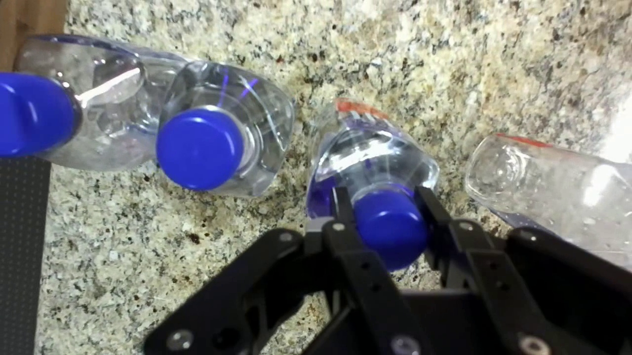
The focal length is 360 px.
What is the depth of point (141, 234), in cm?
32.9
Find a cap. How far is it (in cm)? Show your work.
Pixel: (200, 139)
Edges: (156, 149), (243, 149)
Size in the image = 243 - 156 = 87 px
Physical size ≈ 3.0 cm
Distance = focal length × physical size / size in the image = 360 × 3.0 / 87 = 12.4 cm
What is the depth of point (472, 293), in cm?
9.5
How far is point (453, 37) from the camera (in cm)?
29.4
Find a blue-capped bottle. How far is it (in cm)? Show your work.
Pixel: (84, 89)
Edges: (76, 167), (97, 39)
Size in the image = √((97 - 76)² + (167 - 39)²) = 130 px
Physical size ≈ 6.0 cm
Distance = focal length × physical size / size in the image = 360 × 6.0 / 130 = 16.6 cm
